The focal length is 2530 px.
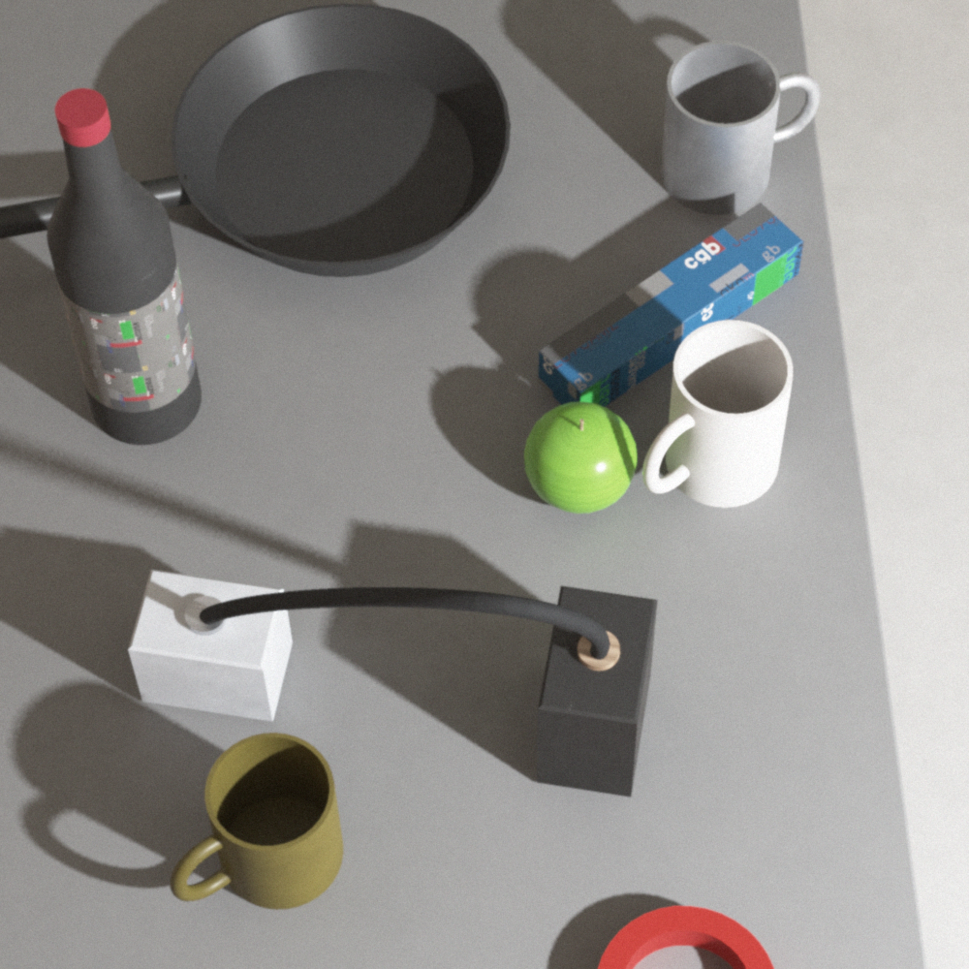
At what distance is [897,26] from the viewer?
280.7cm

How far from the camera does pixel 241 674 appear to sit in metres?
1.541

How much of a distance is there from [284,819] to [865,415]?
113.8cm

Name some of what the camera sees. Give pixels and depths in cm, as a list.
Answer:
- pan (331, 140): 183.6 cm
- mug (267, 811): 155.4 cm

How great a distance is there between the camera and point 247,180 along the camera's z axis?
1817 millimetres

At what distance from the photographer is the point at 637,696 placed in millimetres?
1481

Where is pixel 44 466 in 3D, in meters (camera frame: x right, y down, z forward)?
(-0.295, -0.012, 1.695)

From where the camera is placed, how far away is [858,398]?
2544 mm

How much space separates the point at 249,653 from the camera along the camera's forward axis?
5.035 feet

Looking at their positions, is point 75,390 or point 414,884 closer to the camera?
point 414,884

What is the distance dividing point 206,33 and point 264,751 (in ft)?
2.097

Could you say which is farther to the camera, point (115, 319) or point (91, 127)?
point (115, 319)

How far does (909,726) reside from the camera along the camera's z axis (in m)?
2.349

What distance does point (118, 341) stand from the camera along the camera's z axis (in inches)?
63.01

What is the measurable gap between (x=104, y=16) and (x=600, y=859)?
776 mm

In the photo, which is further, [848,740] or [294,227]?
[294,227]

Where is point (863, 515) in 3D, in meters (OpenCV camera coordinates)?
(0.250, 0.021, 1.666)

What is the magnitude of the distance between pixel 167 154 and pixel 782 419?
515 millimetres
